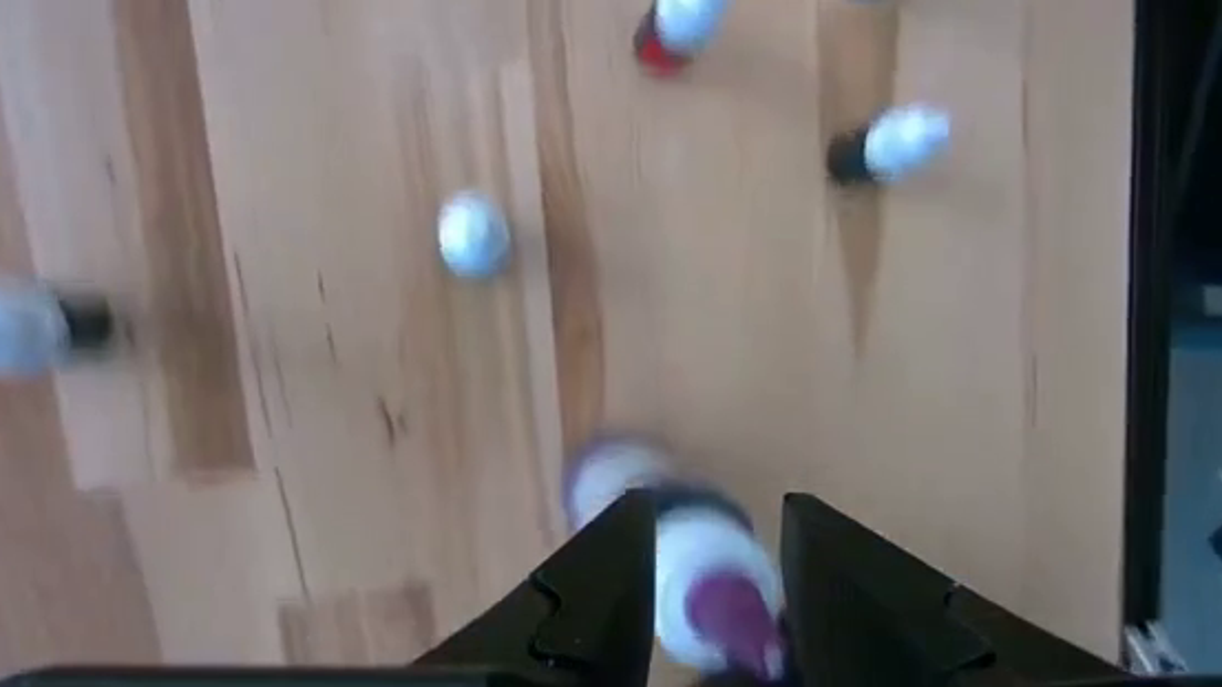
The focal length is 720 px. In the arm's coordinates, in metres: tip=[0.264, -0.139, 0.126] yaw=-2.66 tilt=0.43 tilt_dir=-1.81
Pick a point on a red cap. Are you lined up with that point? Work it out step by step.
Red cap: pixel (728, 610)
Going straight down, the gripper lands at: (589, 457)
Offset right in the picture ≈ 0.007 m
Offset up in the picture ≈ -0.019 m
Picture right, in the arm's axes = (cos(yaw), sin(yaw)) = (cos(-2.66), sin(-2.66)) = (-0.886, -0.463)
Picture up, in the arm's axes = (-sin(yaw), cos(yaw)) = (0.463, -0.886)
Move = offset right × picture right + offset up × picture up = 0.007 × (-0.886, -0.463) + (-0.019) × (0.463, -0.886) = (-0.015, 0.014) m
New position = tip + move = (0.264, -0.139) + (-0.015, 0.014) = (0.249, -0.125) m
Distance to move = √((-0.015)² + 0.014²) = 0.021 m
Lined up (within 0.02 m)? 0.021 ≥ 0.02, so no
